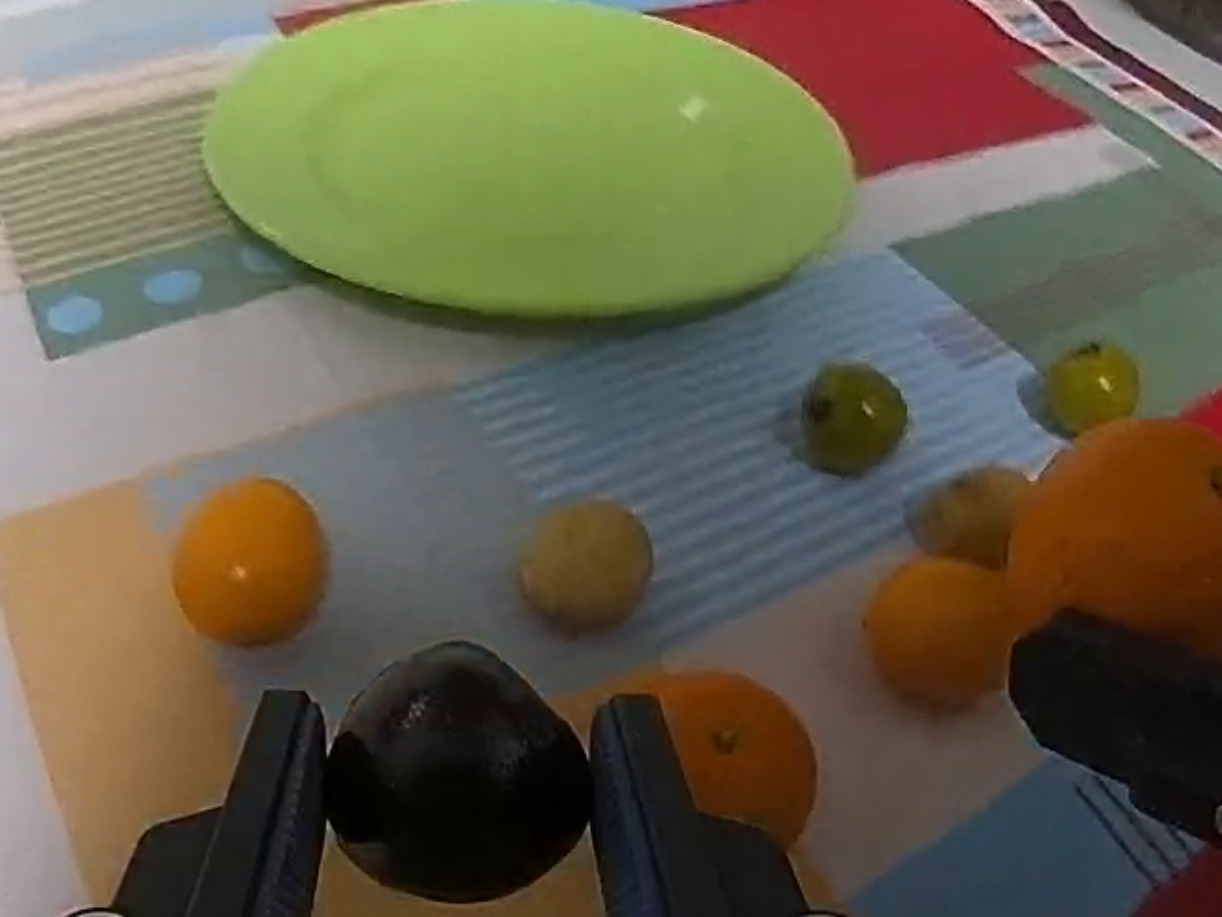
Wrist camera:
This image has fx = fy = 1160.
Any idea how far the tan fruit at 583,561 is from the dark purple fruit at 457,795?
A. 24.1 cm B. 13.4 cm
B.
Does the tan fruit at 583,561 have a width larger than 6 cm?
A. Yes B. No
B.
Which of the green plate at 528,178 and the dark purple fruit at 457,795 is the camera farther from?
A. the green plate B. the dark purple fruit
A.
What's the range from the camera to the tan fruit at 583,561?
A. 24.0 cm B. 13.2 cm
A.
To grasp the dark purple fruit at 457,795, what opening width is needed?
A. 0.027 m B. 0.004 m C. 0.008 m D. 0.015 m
A.
